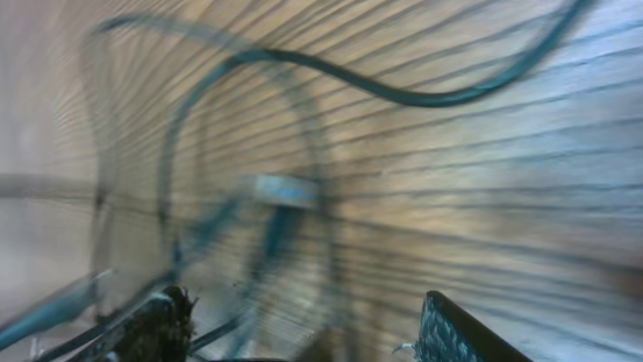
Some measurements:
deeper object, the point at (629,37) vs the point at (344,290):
point at (344,290)
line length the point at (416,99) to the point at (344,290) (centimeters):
8.4
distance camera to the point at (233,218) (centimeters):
21.4
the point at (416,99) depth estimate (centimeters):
13.0
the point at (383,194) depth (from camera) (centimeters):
14.4
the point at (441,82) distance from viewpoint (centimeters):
12.3
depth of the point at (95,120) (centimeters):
36.1
